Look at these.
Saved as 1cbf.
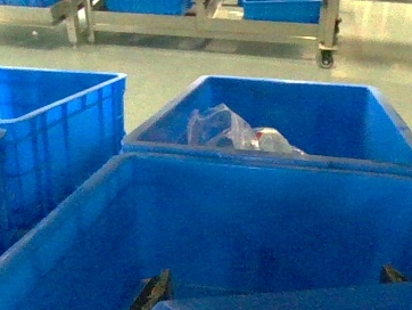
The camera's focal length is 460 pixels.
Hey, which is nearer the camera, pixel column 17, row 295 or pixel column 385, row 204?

That's pixel column 17, row 295.

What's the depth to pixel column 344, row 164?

47.1 cm from the camera.

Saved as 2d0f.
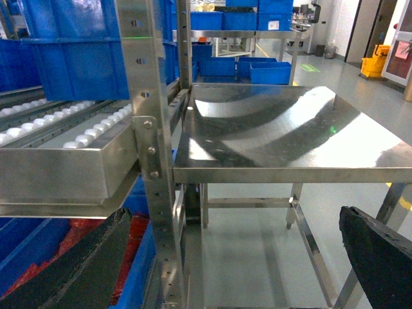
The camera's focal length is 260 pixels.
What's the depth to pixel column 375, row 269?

Looks like 8.1 cm.

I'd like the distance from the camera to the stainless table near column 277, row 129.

That's 68.0 cm.

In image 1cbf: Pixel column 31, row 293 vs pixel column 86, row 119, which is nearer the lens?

It's pixel column 31, row 293.

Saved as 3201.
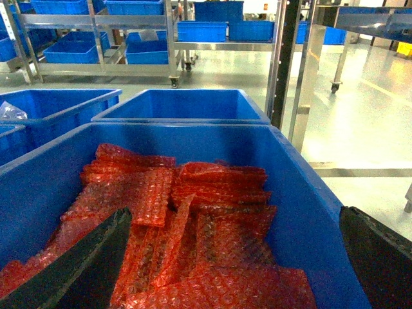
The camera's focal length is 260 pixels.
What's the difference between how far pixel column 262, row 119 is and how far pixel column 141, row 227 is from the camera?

Pixel column 262, row 119 is farther by 19.1 cm.

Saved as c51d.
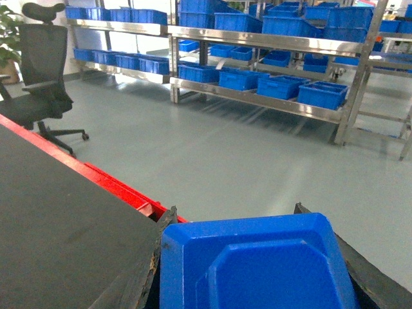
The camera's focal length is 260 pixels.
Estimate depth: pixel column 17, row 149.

66.2 cm from the camera.

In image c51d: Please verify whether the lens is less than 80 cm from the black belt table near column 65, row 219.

yep

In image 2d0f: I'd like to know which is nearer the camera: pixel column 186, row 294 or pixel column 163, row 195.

Pixel column 163, row 195 is in front.

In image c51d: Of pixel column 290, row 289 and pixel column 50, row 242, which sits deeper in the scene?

Pixel column 50, row 242 is the more distant one.

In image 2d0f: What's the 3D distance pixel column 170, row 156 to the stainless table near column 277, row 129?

The distance is about 32.8 cm.

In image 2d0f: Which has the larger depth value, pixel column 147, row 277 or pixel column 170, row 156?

Probably pixel column 147, row 277.

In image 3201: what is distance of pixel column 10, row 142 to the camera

43.1 cm from the camera.

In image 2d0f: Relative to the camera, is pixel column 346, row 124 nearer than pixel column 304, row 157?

nope

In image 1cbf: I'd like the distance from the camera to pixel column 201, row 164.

Approximately 48.3 cm.

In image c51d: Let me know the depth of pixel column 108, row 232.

Roughly 42.9 cm from the viewpoint.

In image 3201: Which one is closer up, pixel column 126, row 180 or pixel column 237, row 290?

Pixel column 237, row 290 is closer to the camera.

